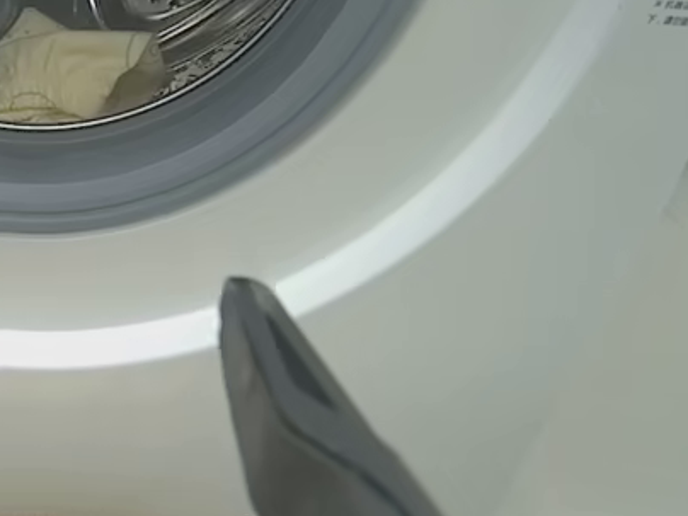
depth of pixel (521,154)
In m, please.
0.401
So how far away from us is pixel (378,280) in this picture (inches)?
16.9
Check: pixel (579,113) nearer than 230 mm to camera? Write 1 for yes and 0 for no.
0
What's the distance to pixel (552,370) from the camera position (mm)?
501
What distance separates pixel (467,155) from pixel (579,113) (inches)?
1.9
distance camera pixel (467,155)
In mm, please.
408
